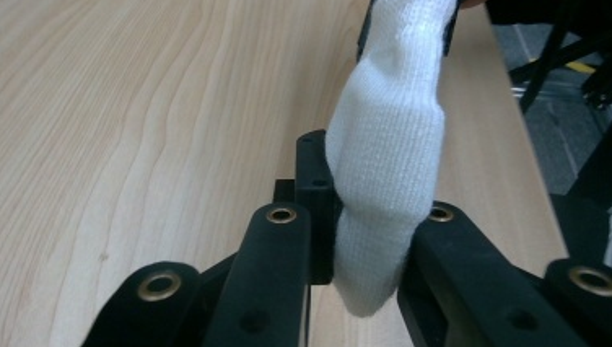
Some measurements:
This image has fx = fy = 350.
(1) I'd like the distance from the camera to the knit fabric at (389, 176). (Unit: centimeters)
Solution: 7.7
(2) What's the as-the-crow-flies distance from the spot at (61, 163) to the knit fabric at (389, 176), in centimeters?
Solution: 20.4
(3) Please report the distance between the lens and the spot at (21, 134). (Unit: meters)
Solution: 0.216
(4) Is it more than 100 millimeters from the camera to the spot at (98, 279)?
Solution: yes
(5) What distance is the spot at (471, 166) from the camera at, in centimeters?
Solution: 21.1
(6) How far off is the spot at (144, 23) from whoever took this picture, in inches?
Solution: 11.0
